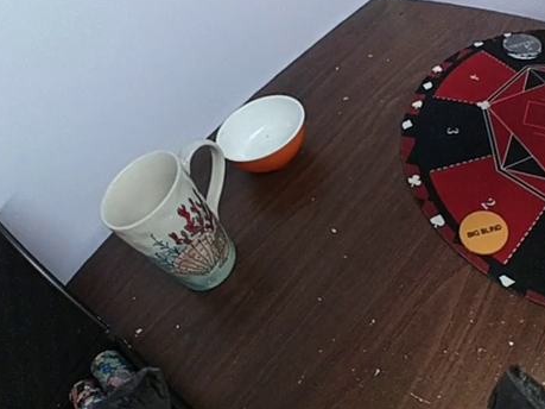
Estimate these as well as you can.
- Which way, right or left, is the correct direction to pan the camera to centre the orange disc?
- Right
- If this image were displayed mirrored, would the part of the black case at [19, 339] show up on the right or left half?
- Right
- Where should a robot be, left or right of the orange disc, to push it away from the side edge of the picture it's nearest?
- Right
